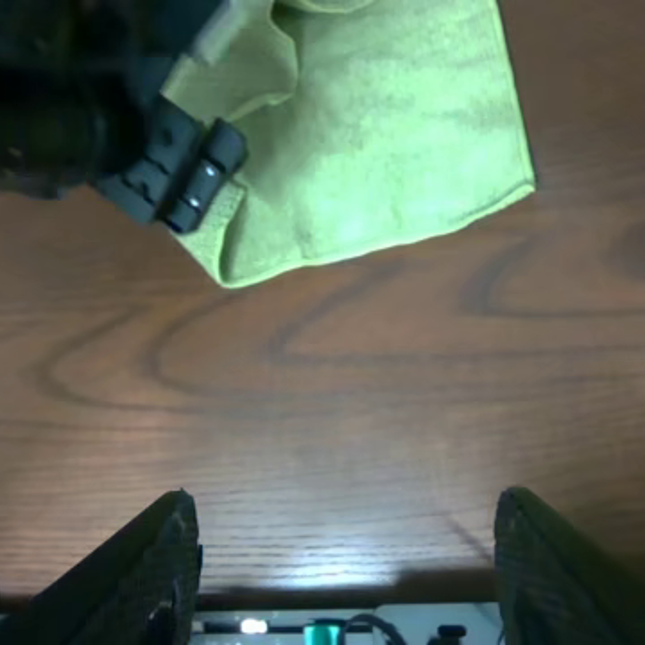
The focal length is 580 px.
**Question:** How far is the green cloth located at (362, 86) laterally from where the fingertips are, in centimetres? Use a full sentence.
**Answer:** Seen from the wrist camera, the green cloth located at (362, 86) is offset from the fingertips by 1.4 centimetres to the right.

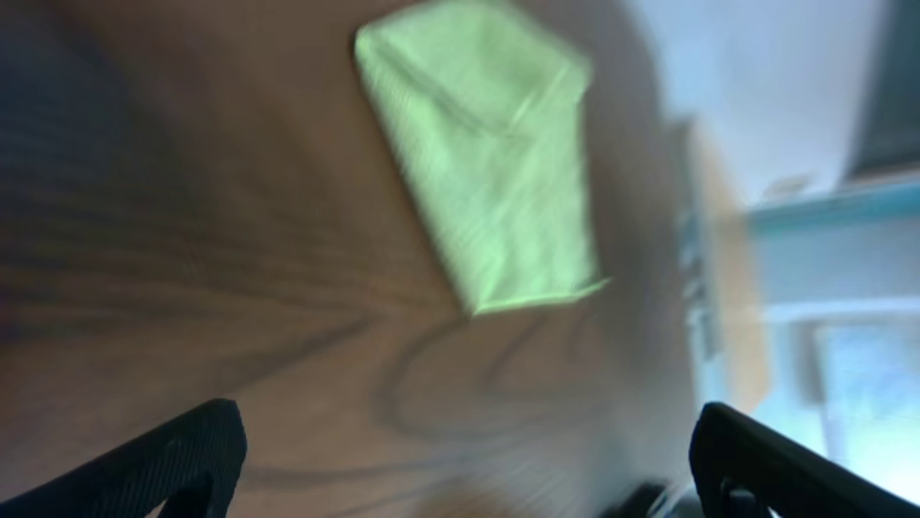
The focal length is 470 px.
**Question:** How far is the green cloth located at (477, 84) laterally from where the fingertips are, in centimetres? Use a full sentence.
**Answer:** Seen from the wrist camera, the green cloth located at (477, 84) is offset from the fingertips by 1.1 centimetres to the right.

